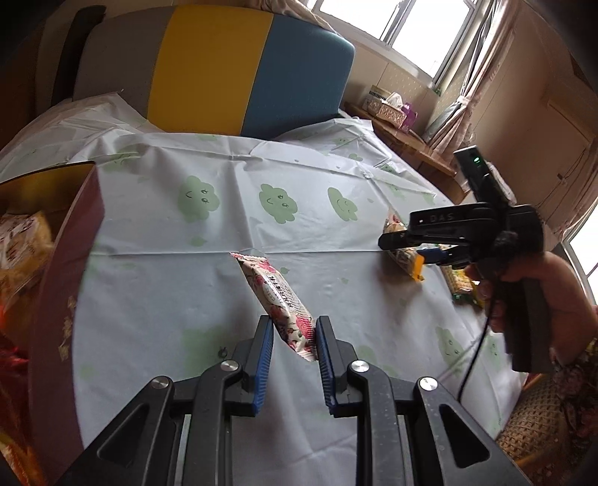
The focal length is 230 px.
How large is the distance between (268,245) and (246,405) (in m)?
0.161

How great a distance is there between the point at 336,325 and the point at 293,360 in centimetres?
5.1

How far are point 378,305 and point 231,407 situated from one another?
0.182 m

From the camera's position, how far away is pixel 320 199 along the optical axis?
0.966 ft

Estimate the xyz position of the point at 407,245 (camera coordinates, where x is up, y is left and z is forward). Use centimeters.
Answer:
(1.6, -11.8, 21.8)

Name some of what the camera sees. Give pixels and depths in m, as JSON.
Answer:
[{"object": "worktop", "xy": [231, 194], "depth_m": 0.237}]

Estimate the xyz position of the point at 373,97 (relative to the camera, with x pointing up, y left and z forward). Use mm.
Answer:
(854, -416, 926)

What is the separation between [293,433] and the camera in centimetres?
11.7

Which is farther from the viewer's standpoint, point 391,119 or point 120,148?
point 391,119

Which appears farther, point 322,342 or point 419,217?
point 419,217

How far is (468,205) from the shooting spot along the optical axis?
0.142 metres

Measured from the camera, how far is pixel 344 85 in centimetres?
72.6

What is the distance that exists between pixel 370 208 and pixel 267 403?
29.7 cm

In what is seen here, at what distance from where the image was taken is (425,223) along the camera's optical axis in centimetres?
17.2

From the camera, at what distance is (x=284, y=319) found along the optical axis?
0.115 meters

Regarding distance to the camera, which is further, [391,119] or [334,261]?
[391,119]

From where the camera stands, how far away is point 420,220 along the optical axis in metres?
0.176

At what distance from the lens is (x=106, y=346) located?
0.105m
